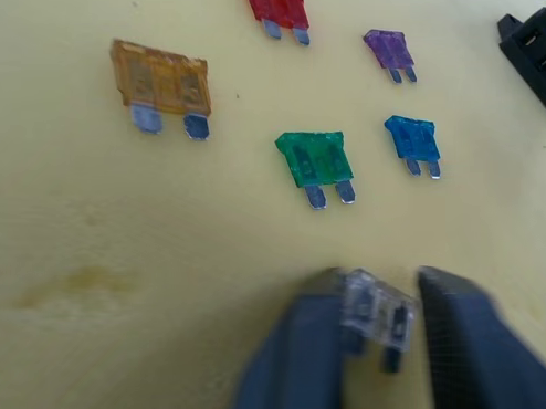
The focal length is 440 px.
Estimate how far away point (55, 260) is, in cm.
7.4
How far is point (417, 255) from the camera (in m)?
0.121
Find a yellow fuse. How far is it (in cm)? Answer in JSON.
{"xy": [158, 82], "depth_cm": 9.7}
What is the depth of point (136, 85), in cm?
9.4
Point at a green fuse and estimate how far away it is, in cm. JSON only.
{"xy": [315, 157], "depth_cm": 11.5}
